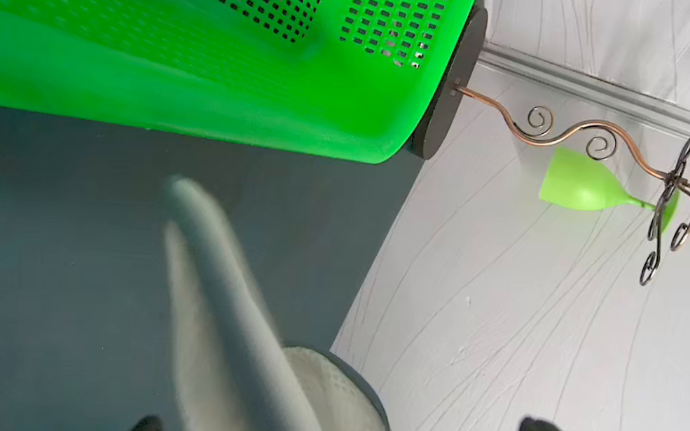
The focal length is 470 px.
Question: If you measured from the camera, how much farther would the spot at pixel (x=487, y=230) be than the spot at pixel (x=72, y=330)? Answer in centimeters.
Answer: 51.0

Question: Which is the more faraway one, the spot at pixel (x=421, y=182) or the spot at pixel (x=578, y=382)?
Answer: spot at pixel (x=421, y=182)

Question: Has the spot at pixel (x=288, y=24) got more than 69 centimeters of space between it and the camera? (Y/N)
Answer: N

